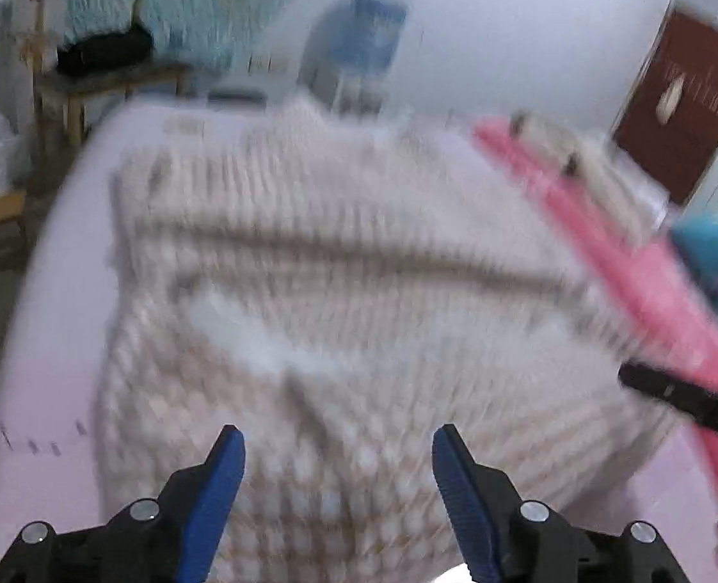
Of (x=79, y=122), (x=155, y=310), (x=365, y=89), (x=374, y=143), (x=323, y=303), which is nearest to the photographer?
(x=155, y=310)

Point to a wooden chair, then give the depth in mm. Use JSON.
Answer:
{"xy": [107, 80], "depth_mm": 731}

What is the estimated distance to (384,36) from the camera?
1.36 m

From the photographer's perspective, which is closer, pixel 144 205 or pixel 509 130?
pixel 144 205

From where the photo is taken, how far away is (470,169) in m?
0.56

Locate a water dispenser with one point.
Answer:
(359, 50)

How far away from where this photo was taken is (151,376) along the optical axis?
179 millimetres

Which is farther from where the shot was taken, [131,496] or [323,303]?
[323,303]

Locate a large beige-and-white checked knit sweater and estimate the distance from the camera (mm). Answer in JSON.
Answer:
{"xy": [334, 306], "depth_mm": 262}

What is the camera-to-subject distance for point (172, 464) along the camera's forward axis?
15.3 centimetres

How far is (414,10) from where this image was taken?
138.8 centimetres

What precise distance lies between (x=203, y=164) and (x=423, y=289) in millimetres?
211

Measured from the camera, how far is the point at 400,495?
0.526ft

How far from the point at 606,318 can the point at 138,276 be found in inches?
16.55

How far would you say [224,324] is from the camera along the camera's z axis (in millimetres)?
225

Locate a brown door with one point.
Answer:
(699,95)

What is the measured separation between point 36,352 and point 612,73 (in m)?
3.02

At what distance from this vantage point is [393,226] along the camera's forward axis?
0.31 metres

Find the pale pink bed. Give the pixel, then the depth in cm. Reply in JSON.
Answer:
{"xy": [33, 434], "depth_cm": 14.4}

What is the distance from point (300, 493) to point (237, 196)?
213 mm

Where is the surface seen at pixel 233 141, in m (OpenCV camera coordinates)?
(-0.149, -0.187, 0.440)

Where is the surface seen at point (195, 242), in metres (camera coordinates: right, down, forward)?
(-0.106, -0.034, 0.240)
